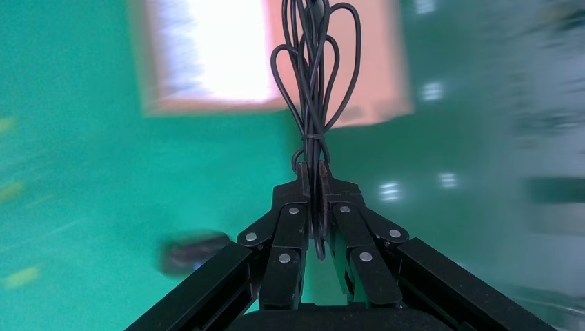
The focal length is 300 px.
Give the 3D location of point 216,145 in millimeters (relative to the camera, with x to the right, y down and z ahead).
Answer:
(-104, -32, 405)

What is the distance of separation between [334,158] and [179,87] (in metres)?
0.283

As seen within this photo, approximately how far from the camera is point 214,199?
0.396m

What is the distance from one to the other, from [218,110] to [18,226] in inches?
9.57

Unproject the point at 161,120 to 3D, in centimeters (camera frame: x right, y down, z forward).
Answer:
(-16.2, -5.9, 36.4)

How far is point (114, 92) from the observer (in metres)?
0.337

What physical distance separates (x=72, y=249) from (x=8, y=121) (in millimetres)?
136

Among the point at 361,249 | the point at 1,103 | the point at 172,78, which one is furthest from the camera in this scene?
the point at 172,78

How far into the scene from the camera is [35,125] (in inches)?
11.51

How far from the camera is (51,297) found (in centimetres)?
28.8

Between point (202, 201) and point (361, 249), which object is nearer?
point (361, 249)

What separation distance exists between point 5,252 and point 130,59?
230 millimetres

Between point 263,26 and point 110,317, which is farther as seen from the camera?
point 263,26

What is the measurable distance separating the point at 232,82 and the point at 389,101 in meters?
0.268

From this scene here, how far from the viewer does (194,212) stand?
1.244 ft

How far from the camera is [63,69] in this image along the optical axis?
0.310m

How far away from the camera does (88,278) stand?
1.006ft

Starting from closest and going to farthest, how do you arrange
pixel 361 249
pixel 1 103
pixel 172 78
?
pixel 361 249 < pixel 1 103 < pixel 172 78

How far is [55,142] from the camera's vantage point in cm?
30.1

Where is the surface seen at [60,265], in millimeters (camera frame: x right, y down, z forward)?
(-231, 96, 294)

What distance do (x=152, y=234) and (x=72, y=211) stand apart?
83mm

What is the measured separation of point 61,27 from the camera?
12.29 inches

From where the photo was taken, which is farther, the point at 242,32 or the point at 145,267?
the point at 242,32
